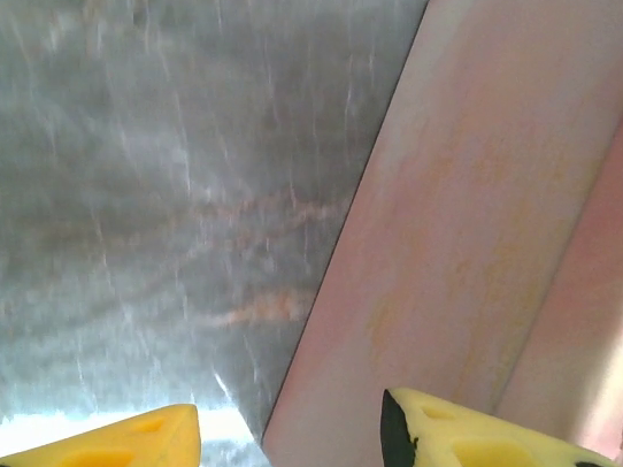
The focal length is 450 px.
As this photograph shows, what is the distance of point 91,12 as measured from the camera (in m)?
0.099

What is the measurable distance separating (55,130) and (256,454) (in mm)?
122

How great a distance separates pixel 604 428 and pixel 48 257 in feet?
0.403

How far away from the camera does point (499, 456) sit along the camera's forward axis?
0.071m

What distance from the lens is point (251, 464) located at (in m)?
0.155

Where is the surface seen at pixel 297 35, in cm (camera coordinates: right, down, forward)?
(-0.4, -5.4, 12.4)

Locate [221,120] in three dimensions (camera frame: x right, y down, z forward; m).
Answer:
(-0.024, -0.030, 0.120)

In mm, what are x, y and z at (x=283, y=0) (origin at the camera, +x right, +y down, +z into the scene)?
(-8, -61, 120)

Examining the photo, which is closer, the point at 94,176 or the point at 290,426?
the point at 94,176

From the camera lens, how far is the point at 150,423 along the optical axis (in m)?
0.078

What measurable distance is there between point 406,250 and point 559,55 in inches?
2.21

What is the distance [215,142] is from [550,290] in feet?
0.282

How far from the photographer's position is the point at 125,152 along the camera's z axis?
110 mm

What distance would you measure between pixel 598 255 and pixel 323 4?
93 millimetres

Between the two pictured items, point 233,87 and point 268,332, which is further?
point 268,332

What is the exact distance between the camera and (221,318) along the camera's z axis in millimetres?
135

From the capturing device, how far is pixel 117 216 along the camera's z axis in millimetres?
112

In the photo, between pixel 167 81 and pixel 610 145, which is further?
pixel 167 81

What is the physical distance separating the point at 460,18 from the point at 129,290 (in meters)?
0.117

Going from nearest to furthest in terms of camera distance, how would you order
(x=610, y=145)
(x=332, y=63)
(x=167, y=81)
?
1. (x=610, y=145)
2. (x=167, y=81)
3. (x=332, y=63)

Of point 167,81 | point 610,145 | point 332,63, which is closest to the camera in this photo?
point 610,145

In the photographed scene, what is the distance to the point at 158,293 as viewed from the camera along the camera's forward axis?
0.123 m

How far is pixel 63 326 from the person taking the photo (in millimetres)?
112
